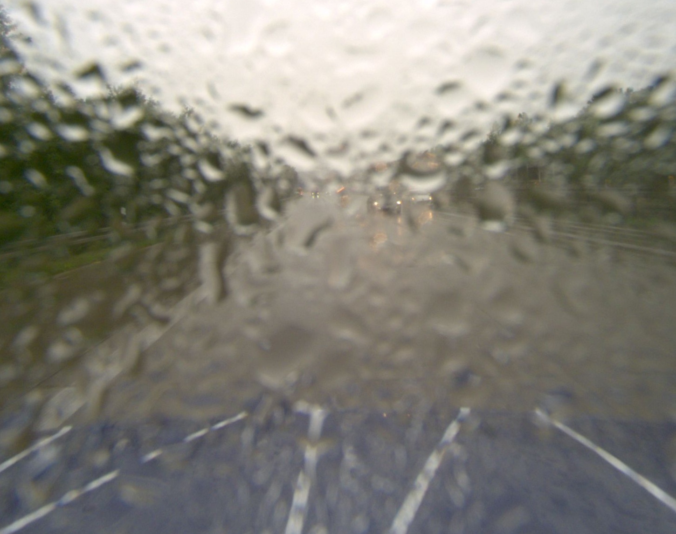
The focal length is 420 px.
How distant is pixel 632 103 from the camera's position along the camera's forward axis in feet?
174

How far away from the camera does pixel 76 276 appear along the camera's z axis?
9237 mm

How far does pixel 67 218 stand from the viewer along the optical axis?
16.0 metres

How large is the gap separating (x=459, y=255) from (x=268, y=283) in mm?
4758

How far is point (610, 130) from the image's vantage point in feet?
183

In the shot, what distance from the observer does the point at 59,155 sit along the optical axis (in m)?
16.7

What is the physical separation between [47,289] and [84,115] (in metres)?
17.4

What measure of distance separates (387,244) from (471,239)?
100 inches

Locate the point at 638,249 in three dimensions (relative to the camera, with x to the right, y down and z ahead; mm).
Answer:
(6868, -480, 10094)

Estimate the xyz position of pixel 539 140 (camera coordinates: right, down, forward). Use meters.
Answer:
(32.69, -20.77, 68.16)

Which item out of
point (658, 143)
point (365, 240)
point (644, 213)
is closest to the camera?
point (365, 240)

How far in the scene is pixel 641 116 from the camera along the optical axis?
49108 millimetres

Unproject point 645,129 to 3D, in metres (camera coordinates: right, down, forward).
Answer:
(34.38, -15.53, 47.03)

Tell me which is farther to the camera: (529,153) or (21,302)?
(529,153)

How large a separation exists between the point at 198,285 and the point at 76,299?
1.98 metres

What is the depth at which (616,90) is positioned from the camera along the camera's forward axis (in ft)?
208

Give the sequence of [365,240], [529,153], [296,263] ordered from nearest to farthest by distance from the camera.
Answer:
1. [296,263]
2. [365,240]
3. [529,153]

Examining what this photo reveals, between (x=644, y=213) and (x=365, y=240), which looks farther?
(x=644, y=213)

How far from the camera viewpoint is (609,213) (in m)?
16.8

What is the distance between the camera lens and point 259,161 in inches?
2726

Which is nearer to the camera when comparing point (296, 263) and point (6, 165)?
point (296, 263)

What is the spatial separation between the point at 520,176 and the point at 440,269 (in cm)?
7635

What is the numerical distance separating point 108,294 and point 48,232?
34.3 ft
